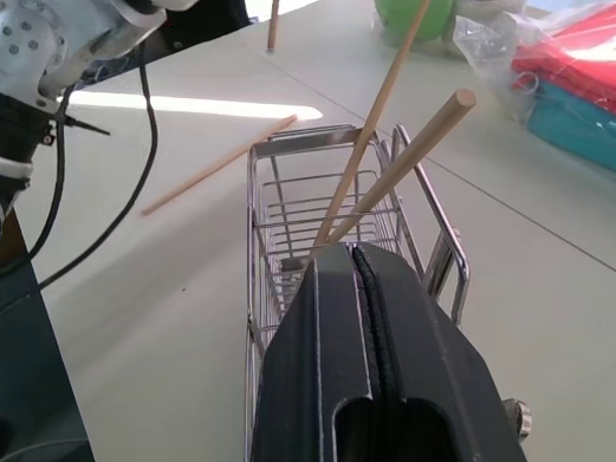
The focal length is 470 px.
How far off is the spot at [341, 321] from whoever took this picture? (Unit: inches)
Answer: 2.6 in
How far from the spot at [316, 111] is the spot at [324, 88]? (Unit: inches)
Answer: 2.4 in
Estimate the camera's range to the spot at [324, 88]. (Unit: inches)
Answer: 24.7 in
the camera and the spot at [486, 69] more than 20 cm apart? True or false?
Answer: true
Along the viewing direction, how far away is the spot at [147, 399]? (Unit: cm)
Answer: 33.0 cm
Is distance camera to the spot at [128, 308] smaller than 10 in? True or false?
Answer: false
